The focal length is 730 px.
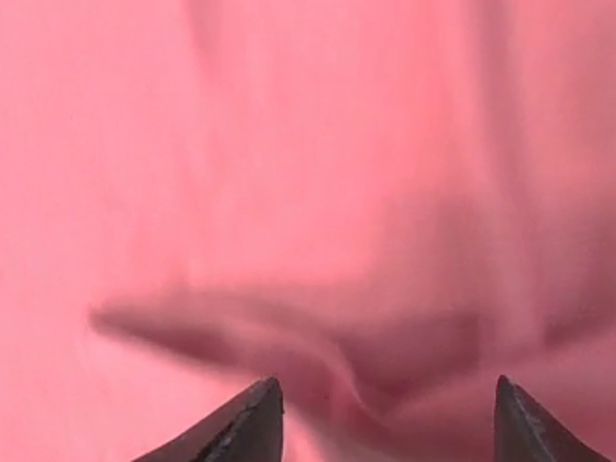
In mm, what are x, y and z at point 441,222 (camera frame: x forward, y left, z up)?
(176, -33, 2)

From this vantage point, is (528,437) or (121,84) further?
(121,84)

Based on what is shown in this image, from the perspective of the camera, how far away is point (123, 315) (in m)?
0.20

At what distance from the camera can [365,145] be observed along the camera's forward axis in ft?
0.58

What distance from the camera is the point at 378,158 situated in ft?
0.58

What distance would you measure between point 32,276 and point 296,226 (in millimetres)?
72

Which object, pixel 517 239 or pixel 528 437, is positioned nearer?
pixel 528 437

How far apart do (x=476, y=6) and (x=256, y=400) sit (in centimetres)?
10.1

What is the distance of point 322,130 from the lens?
0.585 ft

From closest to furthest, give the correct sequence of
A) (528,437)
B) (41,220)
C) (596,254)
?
1. (528,437)
2. (596,254)
3. (41,220)

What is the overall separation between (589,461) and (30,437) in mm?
166

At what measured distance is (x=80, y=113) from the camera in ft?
0.62

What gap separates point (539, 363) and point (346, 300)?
0.05m

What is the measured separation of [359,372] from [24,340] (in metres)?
0.09

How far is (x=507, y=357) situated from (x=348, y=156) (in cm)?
6.4

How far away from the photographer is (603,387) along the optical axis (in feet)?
0.57

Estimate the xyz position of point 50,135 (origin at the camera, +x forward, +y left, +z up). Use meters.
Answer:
(0.193, 0.062, 0.023)

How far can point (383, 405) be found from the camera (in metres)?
0.19

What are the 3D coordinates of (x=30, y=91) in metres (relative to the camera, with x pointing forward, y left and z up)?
(0.192, 0.066, 0.033)

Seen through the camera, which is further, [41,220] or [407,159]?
[41,220]

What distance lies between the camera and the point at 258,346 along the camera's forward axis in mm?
191

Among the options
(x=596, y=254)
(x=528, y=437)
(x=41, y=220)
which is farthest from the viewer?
(x=41, y=220)

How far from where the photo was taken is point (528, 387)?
6.97 inches
